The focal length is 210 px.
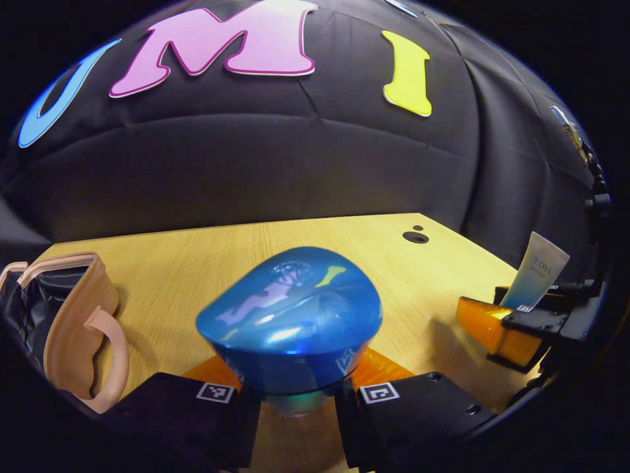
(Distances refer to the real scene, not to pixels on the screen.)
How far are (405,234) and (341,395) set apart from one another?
1.227 feet

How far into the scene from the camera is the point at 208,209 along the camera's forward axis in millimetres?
334

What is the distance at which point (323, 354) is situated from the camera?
0.199 ft

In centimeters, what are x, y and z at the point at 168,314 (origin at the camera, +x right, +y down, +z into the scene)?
(-15.7, 9.6, 17.2)

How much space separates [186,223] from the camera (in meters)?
0.34

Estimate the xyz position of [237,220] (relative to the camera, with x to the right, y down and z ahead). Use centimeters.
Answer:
(-14.0, -3.4, 36.3)

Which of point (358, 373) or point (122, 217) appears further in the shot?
point (122, 217)

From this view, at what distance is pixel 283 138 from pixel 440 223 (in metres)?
0.49

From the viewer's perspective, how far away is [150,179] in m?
0.26

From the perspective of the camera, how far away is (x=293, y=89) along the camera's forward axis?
0.841ft

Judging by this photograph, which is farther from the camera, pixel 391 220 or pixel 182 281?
pixel 391 220

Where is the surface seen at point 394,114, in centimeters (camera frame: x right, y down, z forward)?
(16.1, -27.2, 32.9)

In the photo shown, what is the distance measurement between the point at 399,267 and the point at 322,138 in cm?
26.4

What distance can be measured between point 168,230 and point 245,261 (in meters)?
0.20

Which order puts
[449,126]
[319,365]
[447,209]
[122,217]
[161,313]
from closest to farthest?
[319,365] → [161,313] → [122,217] → [449,126] → [447,209]

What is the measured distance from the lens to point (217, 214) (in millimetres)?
345

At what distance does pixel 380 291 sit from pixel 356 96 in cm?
35.9

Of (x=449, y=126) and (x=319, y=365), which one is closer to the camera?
(x=319, y=365)

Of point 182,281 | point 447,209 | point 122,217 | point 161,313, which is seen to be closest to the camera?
point 161,313

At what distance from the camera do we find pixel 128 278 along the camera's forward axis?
20.7 centimetres

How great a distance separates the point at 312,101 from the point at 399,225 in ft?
1.05

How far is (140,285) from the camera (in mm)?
202

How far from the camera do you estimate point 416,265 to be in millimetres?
294
